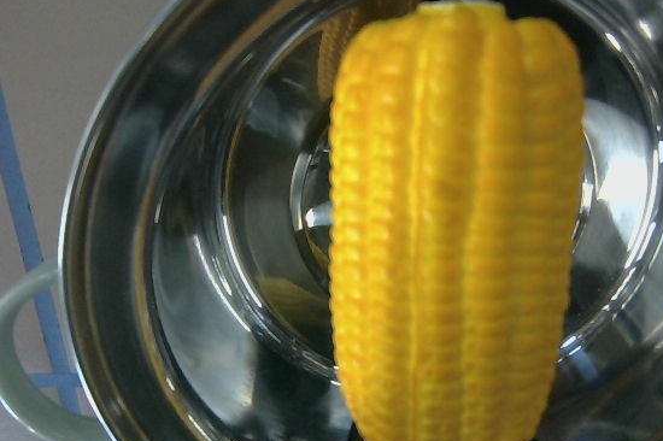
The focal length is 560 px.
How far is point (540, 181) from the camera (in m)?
0.094
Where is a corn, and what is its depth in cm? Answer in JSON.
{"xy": [456, 125], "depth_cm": 8.9}
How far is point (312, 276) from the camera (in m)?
0.253
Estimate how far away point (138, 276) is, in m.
0.154
